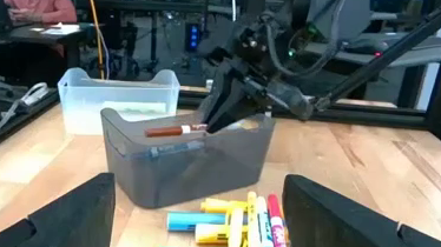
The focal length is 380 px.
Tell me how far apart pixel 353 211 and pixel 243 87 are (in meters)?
0.38

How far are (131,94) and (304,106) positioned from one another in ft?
0.95

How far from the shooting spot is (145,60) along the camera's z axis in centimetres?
360.2

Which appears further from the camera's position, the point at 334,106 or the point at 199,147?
the point at 334,106

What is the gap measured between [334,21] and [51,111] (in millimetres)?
525

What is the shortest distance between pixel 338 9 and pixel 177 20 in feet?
10.94

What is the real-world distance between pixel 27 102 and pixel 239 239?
18.57 inches

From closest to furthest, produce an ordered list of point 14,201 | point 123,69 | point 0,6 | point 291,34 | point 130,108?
1. point 14,201
2. point 291,34
3. point 130,108
4. point 0,6
5. point 123,69

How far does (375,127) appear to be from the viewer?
775mm

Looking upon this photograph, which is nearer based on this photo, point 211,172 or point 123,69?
point 211,172

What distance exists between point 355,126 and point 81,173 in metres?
0.53

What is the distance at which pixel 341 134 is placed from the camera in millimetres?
720

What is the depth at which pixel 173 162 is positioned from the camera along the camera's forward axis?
0.41 metres

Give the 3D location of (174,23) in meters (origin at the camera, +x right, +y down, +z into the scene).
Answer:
(-0.437, -0.940, 3.582)

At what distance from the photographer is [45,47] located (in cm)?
235.6

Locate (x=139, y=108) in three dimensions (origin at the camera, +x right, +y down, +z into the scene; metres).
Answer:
(-0.132, -0.024, 0.610)

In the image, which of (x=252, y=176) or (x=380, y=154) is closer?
(x=252, y=176)

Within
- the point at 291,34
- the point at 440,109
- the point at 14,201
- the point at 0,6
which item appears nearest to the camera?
the point at 14,201

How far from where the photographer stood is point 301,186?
10.0cm

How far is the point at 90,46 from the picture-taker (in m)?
2.57

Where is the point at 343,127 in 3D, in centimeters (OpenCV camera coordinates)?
(22.7, 0.8, 75.8)

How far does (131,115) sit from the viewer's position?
1.996 feet

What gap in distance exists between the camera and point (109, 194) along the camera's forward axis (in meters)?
0.09
